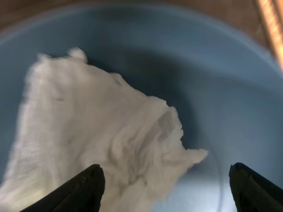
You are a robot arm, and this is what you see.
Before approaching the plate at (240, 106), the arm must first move 43 millimeters to the right and 25 millimeters up.
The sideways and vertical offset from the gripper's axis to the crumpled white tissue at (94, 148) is 39 millimeters to the left and 4 millimeters up.
